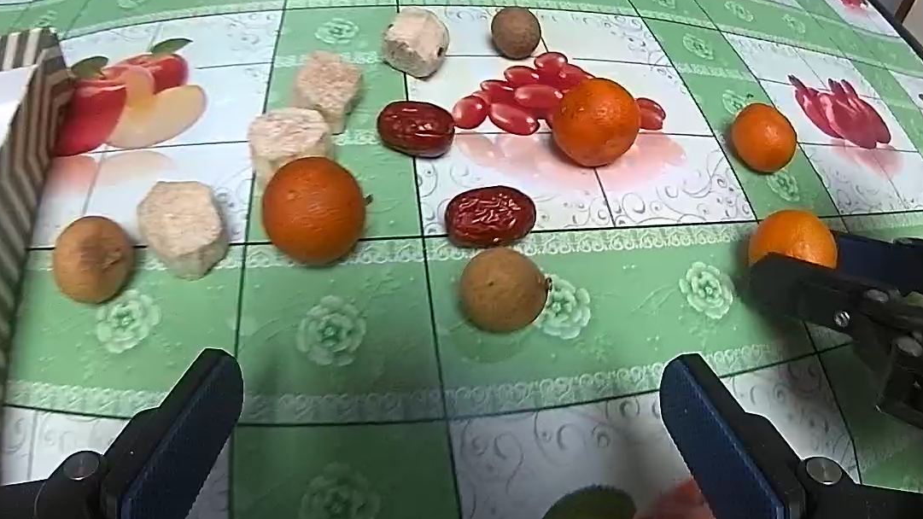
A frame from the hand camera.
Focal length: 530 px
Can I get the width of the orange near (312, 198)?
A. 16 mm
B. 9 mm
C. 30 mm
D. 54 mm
C
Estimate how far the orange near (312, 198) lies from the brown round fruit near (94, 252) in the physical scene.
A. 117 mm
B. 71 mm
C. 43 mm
B
